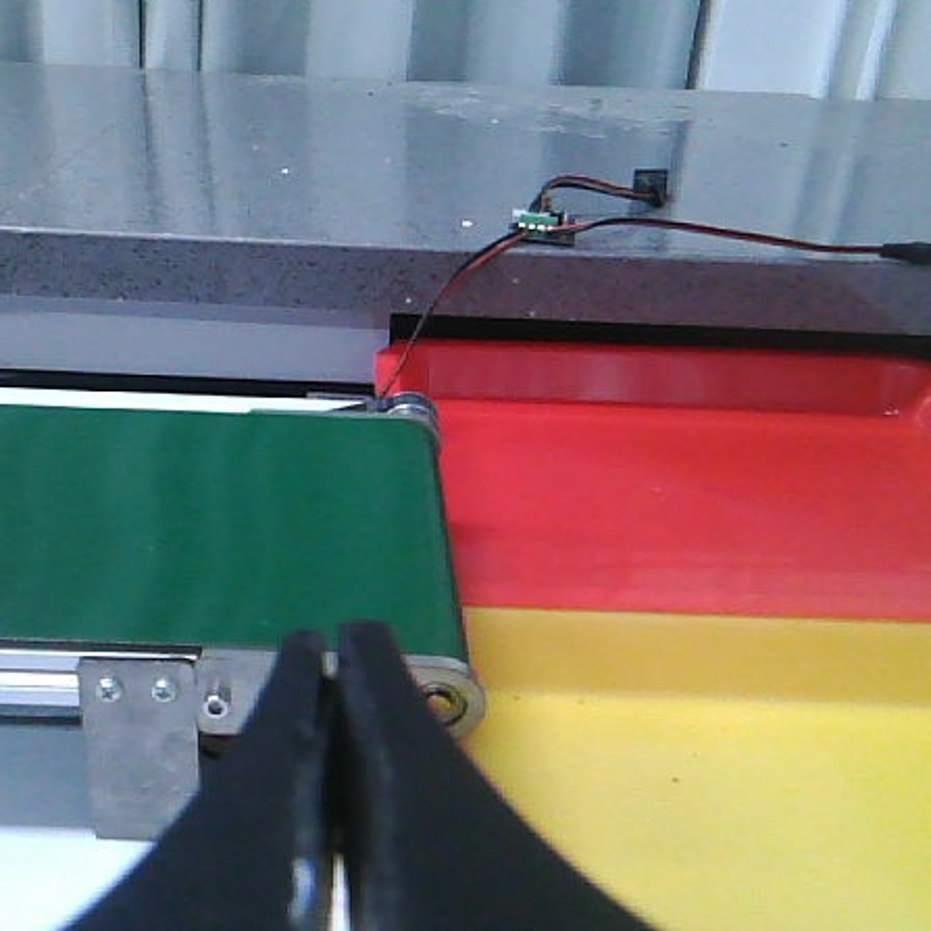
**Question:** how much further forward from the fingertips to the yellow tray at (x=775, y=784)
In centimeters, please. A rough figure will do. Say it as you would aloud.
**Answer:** Eighteen centimetres.

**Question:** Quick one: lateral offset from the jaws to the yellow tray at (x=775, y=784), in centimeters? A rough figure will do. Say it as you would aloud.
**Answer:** Right by fourteen centimetres.

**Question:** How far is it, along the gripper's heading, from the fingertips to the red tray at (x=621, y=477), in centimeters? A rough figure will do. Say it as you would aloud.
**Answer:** Thirty-nine centimetres.

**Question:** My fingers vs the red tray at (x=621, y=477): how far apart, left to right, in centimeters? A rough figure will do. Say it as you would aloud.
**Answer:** Right by fourteen centimetres.

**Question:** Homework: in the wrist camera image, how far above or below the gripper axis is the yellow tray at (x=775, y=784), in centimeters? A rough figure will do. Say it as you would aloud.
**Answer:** Down by sixteen centimetres.

